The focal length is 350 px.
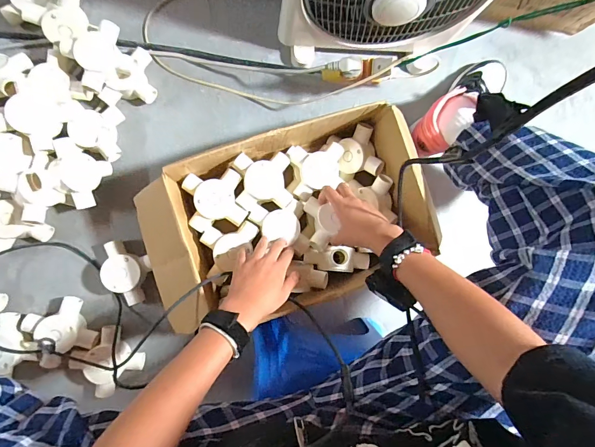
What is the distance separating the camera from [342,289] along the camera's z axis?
21.40 inches

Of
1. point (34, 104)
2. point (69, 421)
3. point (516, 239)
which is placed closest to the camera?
point (69, 421)

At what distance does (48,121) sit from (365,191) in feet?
1.775

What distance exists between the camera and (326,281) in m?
0.595

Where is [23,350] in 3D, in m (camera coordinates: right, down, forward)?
(-0.452, 0.209, 0.574)

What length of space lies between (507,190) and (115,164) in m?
0.634

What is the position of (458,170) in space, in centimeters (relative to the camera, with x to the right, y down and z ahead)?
(27.2, -8.9, 59.0)

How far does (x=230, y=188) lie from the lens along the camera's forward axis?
1.917 feet

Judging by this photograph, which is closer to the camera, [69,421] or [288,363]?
[69,421]

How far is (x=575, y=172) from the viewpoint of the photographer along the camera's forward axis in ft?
1.441

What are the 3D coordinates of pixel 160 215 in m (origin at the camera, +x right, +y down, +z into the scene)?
(-0.207, -0.013, 0.524)

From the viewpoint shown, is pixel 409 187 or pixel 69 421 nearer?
pixel 69 421

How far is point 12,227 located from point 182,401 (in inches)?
17.92

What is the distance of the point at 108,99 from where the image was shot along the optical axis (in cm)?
61.4

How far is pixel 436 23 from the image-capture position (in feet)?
1.953

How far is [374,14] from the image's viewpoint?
536mm

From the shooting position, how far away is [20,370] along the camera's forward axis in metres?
0.600

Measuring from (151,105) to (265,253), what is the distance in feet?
1.211

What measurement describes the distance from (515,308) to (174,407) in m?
0.366

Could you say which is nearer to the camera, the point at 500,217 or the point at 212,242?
the point at 500,217

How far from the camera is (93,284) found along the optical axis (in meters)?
0.625

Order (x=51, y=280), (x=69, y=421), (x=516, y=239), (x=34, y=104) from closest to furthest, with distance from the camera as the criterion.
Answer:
(x=69, y=421) → (x=516, y=239) → (x=34, y=104) → (x=51, y=280)

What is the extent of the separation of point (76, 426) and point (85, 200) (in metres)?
0.359
